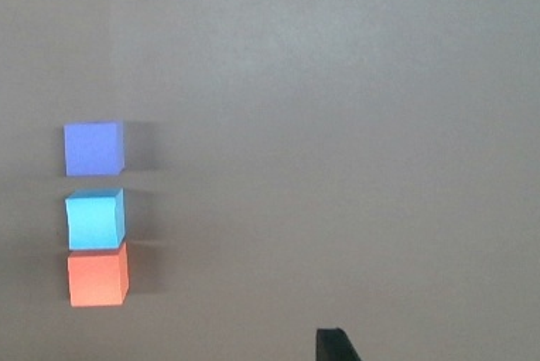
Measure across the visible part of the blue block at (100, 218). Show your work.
True size ≈ 6.5 cm
Endpoints: (67, 220), (123, 218)
Size in pixels = √((123 − 67)² + (220 − 218)²) = 56 px
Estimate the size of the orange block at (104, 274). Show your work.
True size ≈ 6.9 cm
Endpoints: (70, 277), (127, 273)
Size in pixels = √((127 − 70)² + (277 − 273)²) = 57 px
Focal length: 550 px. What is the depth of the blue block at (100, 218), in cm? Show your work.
Distance = focal length × true size ÷ size in pixels = 550 × 6.5 ÷ 56 = 63.8 cm
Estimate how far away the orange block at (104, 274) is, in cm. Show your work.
Distance = focal length × true size ÷ size in pixels = 550 × 6.9 ÷ 57 = 66.6 cm
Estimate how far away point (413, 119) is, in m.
0.68
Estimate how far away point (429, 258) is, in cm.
69.8
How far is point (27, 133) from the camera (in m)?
0.70
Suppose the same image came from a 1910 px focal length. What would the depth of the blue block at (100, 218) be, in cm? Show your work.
Distance = focal length × true size ÷ size in pixels = 1910 × 6.5 ÷ 56 = 221.7 cm
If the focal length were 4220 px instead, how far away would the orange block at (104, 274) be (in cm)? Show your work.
Distance = focal length × true size ÷ size in pixels = 4220 × 6.9 ÷ 57 = 510.8 cm
